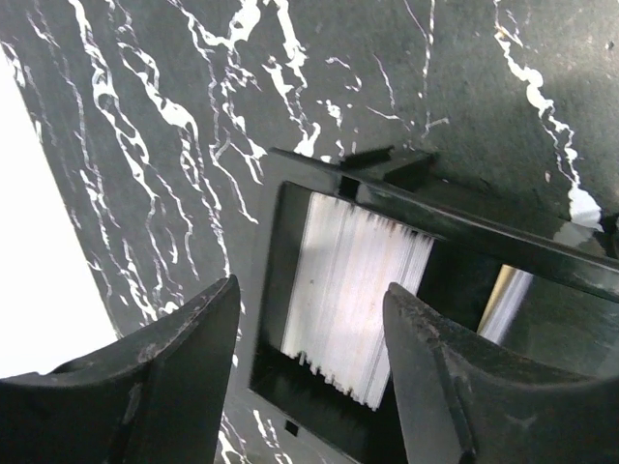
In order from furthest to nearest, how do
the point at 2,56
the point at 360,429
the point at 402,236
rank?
the point at 2,56 → the point at 360,429 → the point at 402,236

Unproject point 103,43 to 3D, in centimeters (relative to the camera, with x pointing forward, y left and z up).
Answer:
(29.9, 14.7, 13.5)

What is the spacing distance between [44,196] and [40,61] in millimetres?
124

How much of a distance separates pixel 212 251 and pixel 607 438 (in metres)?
0.273

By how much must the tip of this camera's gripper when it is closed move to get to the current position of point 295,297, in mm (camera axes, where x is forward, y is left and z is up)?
(34, 6, -9)

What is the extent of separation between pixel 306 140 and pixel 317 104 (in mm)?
20

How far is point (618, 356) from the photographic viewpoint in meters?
0.143

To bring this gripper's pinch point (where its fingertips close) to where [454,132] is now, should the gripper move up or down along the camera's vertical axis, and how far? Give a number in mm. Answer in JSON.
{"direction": "up", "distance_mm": 64}

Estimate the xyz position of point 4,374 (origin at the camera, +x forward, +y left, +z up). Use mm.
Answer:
(356, 262, -122)

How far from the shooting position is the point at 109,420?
0.058 m

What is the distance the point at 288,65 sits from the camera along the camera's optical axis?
22.6 centimetres

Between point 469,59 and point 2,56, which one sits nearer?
point 469,59

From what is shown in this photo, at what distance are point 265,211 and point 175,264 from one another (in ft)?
0.608

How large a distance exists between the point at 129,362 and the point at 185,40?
236mm

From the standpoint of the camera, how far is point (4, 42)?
36.8 centimetres

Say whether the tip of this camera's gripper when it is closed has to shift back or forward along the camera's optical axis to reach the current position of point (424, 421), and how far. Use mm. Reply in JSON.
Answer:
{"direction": "back", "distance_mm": 57}

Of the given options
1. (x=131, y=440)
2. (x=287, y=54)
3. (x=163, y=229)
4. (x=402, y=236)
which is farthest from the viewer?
(x=163, y=229)

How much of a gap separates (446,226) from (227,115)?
0.576 ft

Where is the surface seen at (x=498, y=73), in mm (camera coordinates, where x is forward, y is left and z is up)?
(175, -80, 67)

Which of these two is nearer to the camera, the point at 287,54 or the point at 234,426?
the point at 287,54

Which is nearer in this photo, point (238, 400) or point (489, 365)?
point (489, 365)

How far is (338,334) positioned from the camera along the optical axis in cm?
17.9

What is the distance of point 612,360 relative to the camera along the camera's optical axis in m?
0.146

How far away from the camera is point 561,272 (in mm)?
109

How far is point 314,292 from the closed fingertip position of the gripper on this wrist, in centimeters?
2.9

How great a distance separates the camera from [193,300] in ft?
0.401

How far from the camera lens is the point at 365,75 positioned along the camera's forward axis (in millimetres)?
205
